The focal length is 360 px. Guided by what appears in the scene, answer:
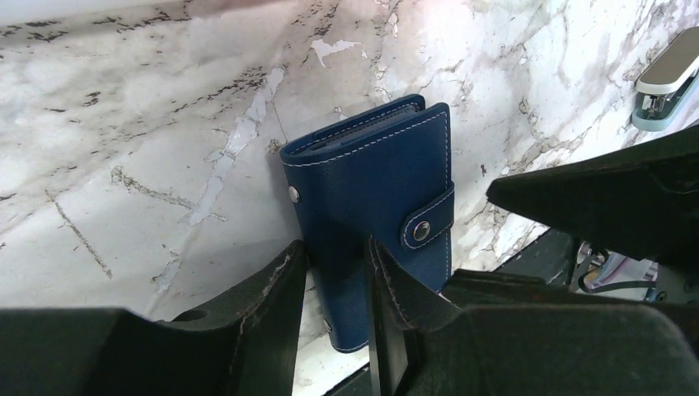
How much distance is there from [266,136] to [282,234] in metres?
0.041

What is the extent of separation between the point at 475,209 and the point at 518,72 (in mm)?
84

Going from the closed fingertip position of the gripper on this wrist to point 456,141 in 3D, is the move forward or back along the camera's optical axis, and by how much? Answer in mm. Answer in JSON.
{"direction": "forward", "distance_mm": 41}

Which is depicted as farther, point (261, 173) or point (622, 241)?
point (622, 241)

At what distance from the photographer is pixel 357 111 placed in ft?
0.478

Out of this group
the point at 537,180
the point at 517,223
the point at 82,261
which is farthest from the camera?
the point at 517,223

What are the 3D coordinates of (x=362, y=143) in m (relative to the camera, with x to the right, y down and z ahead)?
(0.003, -0.021, 0.129)

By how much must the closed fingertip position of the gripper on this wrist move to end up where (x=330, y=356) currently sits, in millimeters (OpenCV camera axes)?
(-5, 64, 42)

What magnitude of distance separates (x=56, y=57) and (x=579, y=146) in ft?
1.080

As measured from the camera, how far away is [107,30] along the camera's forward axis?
9.0 cm

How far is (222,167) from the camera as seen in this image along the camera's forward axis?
0.120 meters

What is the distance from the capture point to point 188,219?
0.120 metres

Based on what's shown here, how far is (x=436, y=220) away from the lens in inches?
6.52

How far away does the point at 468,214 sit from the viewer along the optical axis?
0.734ft

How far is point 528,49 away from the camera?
0.201 metres

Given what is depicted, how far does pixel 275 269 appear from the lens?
0.348 ft

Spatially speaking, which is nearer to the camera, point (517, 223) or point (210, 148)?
point (210, 148)

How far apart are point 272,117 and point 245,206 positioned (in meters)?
0.034

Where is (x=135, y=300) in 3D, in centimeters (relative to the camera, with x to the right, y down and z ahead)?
(-7.3, 3.3, 11.8)

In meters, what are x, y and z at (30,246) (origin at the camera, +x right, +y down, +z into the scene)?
(-0.088, 0.012, 0.096)

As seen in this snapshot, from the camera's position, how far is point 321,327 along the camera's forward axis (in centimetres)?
17.8

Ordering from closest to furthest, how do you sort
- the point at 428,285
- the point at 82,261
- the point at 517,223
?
the point at 82,261
the point at 428,285
the point at 517,223

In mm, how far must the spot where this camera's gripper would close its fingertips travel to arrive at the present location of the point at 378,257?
35

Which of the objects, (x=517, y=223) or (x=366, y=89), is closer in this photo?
(x=366, y=89)

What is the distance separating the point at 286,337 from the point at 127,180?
6.6 centimetres

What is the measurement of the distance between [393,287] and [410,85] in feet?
0.328

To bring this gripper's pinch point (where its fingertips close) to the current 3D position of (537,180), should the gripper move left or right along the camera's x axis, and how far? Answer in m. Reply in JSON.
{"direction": "right", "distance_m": 0.085}
